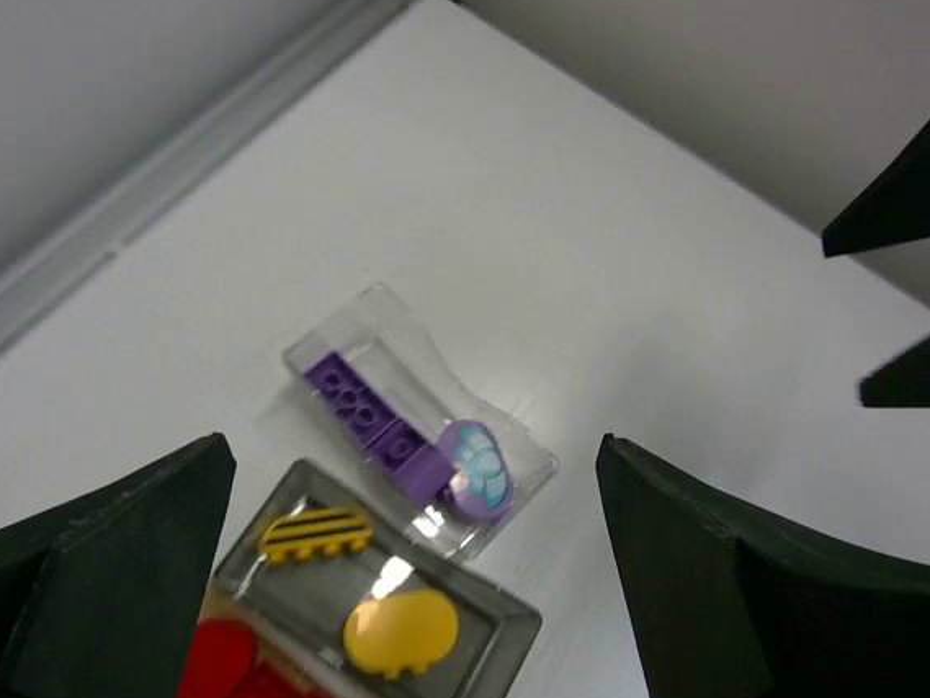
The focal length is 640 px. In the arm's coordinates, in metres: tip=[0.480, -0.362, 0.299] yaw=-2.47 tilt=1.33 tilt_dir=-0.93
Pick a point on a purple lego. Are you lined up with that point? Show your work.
Purple lego: pixel (414, 463)
Going straight down, the gripper lands at: (375, 595)
Offset right in the picture ≈ 0.018 m
Offset up in the picture ≈ 0.070 m
Picture right, in the arm's axes = (cos(yaw), sin(yaw)) = (cos(-2.47), sin(-2.47)) = (-0.783, -0.622)
Picture up, in the arm's axes = (-sin(yaw), cos(yaw)) = (0.622, -0.783)
Move = offset right · picture right + offset up · picture up = 0.018 · (-0.783, -0.622) + 0.070 · (0.622, -0.783) = (0.029, -0.066) m
Goal = tip + move = (0.480, -0.362) + (0.029, -0.066) = (0.509, -0.428) m
Distance to move = √(0.029² + (-0.066)²) = 0.072 m
Lined up (within 0.02 m)? 0.072 ≥ 0.02, so no
